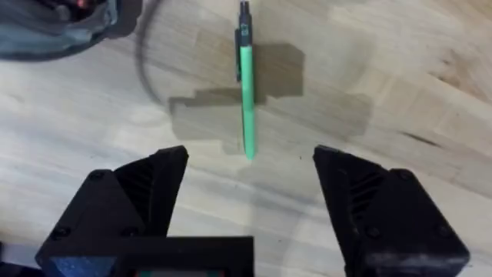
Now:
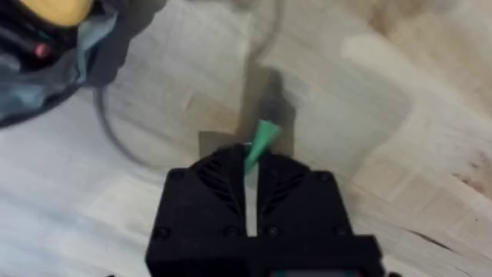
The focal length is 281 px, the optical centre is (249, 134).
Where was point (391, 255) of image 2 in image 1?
[388, 157]
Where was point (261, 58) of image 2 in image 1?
out of view
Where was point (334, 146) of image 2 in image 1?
[321, 61]
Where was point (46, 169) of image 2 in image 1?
[93, 115]
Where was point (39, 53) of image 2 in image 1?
[81, 4]
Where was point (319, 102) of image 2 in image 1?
[302, 23]
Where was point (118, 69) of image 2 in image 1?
[137, 18]
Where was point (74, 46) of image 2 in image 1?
[104, 1]
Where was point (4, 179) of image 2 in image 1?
[62, 128]
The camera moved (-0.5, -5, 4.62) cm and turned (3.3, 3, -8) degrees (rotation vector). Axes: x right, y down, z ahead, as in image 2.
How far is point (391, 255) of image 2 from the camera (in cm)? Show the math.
In image 1: (388, 157)
Lens distortion: small
Without the rotation = (388, 157) rotated by (-3.3, -3, 8) degrees = (366, 190)
Shift in y = 190 - 255 = -65 px
Pixels from centre = 190 - 134 = 56 px
Depth = (focal length * move down - pixels from centre * move ahead) / shift = (281 * (-5) - 56 * 4.62) / (-65) = (-1405 - 258.72) / (-65) = -1663.72 / (-65) = 25.6 cm
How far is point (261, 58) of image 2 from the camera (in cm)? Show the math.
In image 1: out of view, so can't triangulate
Depth ≈ 17.7 cm
